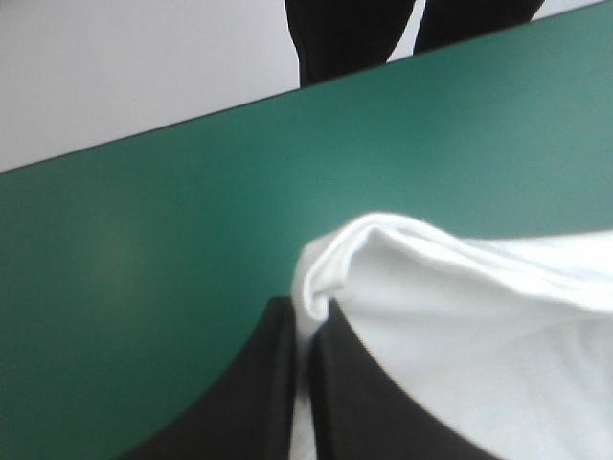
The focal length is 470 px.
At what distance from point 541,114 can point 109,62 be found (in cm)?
136.5

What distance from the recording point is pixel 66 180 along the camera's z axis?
33.2 cm

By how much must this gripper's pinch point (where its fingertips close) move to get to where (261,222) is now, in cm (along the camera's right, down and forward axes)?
(-2.8, -2.1, 18.1)

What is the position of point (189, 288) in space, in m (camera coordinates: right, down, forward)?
(-0.070, 0.051, 0.291)

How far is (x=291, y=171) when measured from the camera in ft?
1.021

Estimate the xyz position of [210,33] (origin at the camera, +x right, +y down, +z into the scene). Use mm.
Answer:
(-270, -507, 1391)

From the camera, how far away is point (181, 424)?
6.6cm

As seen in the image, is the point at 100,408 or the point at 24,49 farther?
the point at 24,49

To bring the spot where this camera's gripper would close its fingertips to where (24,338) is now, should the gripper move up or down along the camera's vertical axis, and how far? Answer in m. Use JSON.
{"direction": "down", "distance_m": 0.050}

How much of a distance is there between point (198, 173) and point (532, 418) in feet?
0.778

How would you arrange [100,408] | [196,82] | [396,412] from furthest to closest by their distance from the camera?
[196,82]
[100,408]
[396,412]

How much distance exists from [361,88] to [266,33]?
1.126 m

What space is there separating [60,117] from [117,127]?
0.578ft

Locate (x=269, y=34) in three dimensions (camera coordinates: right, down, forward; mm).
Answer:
(-95, -491, 1360)

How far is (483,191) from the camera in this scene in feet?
0.945

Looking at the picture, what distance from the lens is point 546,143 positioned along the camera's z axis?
0.294m

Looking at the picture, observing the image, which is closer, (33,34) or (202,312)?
(202,312)

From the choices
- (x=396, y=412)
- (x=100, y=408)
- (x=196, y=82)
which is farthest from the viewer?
(x=196, y=82)

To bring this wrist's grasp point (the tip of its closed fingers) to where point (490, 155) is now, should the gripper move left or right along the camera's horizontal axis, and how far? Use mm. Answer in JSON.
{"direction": "right", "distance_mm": 115}

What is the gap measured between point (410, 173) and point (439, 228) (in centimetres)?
4.0

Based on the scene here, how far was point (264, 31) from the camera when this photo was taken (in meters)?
1.367

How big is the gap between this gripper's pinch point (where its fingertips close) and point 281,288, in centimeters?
16.4

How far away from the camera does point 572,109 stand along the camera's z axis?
0.984 feet

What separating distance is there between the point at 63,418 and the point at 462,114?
302mm

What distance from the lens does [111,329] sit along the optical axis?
28.9cm

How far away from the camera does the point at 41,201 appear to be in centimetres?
32.9

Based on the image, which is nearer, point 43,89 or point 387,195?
point 387,195
